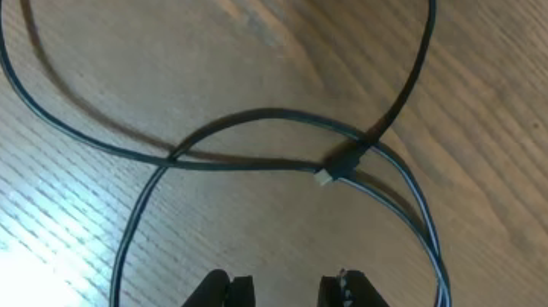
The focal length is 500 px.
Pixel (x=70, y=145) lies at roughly 27.9 centimetres from the camera.
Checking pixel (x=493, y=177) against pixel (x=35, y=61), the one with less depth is pixel (x=35, y=61).
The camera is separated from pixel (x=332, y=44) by 29.3 centimetres.
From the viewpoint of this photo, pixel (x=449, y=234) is 31.9 centimetres away.
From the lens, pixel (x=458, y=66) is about 30.6 centimetres away.
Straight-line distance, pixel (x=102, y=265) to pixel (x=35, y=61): 12.0 centimetres.
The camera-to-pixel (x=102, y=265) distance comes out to 29.0 centimetres.
